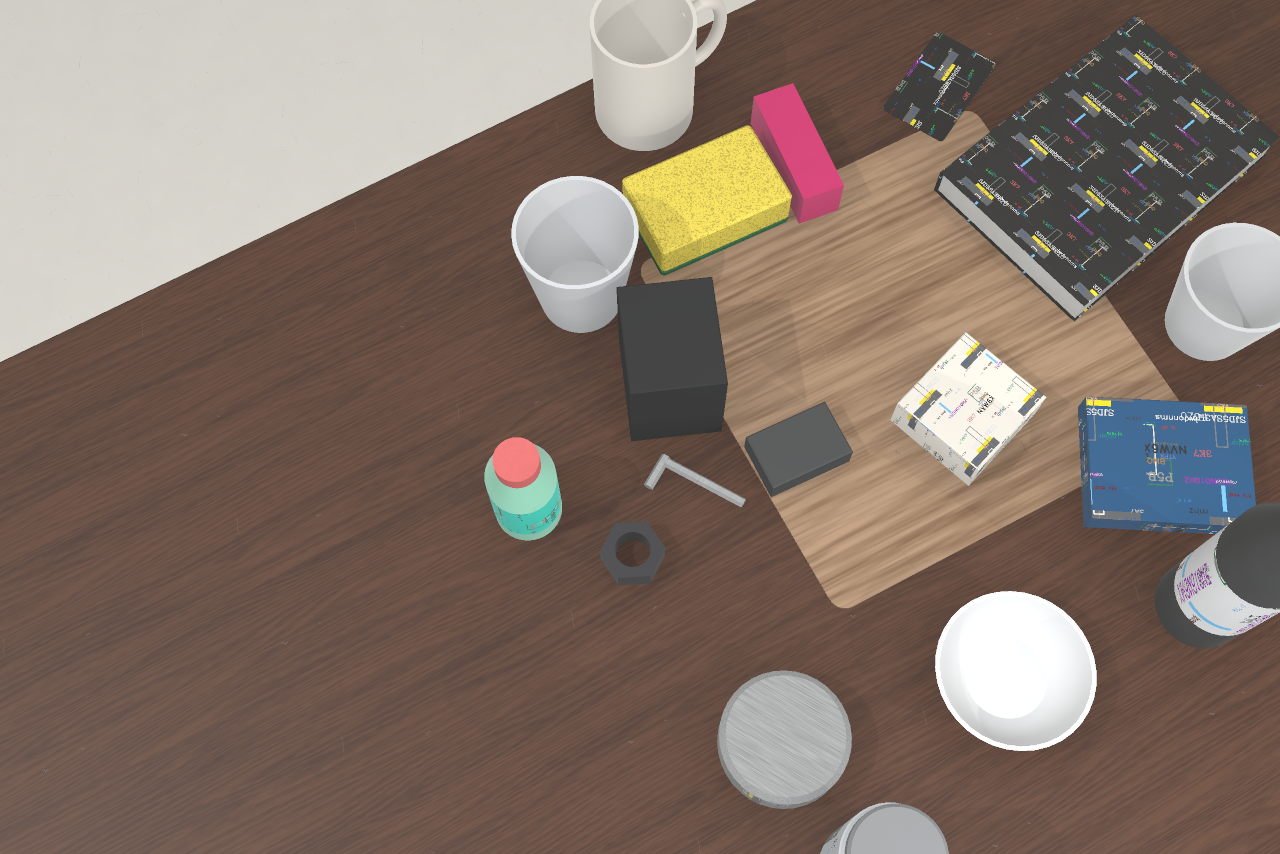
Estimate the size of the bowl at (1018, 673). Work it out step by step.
Physical span ~ 10.4 cm
Endpoints: (957, 612), (1074, 729)
Span in pixels = sqrt((1074 - 957)**2 + (729 - 612)**2) = 165 px
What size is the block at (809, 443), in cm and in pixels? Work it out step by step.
Physical span ~ 6.6 cm
Endpoints: (756, 468), (840, 429)
Span in pixels = sqrt((840 - 756)**2 + (468 - 429)**2) = 93 px
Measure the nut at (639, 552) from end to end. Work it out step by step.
Physical span ~ 4.3 cm
Endpoints: (600, 554), (664, 551)
Span in pixels = sqrt((664 - 600)**2 + (554 - 551)**2) = 64 px
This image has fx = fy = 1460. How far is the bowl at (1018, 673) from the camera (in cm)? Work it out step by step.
Depth = focal length * physical span / span in pixels = 1460 * 10.4 / 165 = 92.0 cm
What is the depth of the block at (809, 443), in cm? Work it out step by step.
Depth = focal length * physical span / span in pixels = 1460 * 6.6 / 93 = 103.6 cm
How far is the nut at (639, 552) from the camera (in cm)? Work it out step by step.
Depth = focal length * physical span / span in pixels = 1460 * 4.3 / 64 = 98.1 cm
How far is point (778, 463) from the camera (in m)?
1.006
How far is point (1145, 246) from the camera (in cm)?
105.8
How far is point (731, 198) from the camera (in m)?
1.062
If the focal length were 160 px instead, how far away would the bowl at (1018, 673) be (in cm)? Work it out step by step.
Depth = focal length * physical span / span in pixels = 160 * 10.4 / 165 = 10.1 cm
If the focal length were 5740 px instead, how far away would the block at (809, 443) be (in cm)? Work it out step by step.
Depth = focal length * physical span / span in pixels = 5740 * 6.6 / 93 = 407.4 cm
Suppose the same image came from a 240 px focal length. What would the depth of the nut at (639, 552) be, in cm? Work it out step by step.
Depth = focal length * physical span / span in pixels = 240 * 4.3 / 64 = 16.1 cm
